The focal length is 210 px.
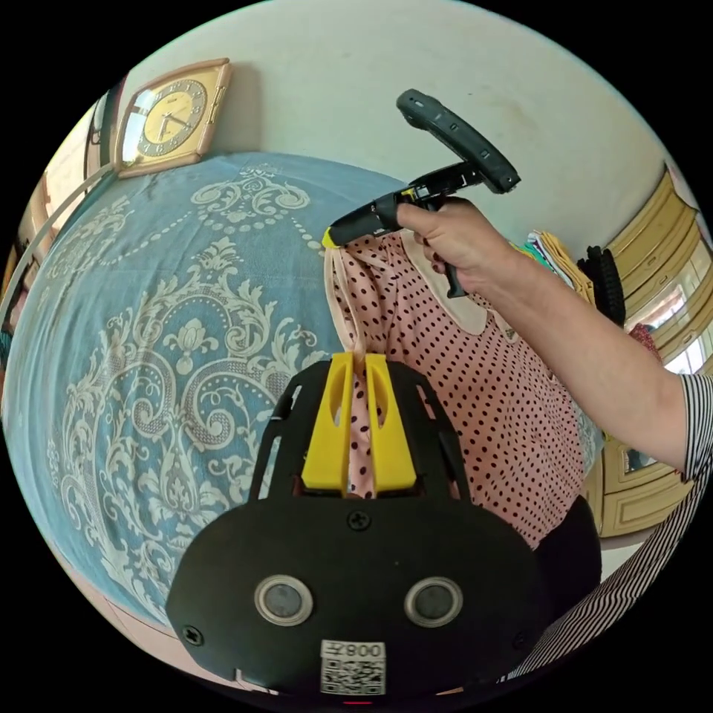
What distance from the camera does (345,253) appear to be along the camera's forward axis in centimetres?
29.0

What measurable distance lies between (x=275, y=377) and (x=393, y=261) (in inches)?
10.56

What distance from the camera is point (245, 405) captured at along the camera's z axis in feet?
0.609

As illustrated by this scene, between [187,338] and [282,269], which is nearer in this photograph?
[187,338]

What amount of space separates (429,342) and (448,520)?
27.1 cm

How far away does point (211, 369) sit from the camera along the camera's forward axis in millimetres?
186

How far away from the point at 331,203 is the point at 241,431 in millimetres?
465

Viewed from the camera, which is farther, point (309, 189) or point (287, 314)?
point (309, 189)

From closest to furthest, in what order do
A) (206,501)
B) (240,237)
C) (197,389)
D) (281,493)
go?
(281,493), (206,501), (197,389), (240,237)

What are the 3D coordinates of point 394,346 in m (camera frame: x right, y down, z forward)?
(0.045, -0.022, 0.268)

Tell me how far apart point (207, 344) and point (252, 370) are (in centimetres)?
6.2

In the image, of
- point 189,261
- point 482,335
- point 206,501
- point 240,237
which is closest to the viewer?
point 206,501

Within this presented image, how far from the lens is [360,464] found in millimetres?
188

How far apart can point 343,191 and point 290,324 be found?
1.400 ft

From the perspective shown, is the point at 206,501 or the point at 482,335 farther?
the point at 482,335

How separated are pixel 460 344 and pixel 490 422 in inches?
5.14

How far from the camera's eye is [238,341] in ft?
0.686

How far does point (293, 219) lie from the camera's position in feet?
1.056

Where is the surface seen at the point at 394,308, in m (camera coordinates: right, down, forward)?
(0.051, -0.078, 0.291)

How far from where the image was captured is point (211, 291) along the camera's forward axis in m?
0.220

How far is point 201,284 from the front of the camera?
0.219m

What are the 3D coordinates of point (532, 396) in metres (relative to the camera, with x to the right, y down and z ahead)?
(0.338, 0.064, 0.320)

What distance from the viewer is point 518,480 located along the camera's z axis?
0.746ft
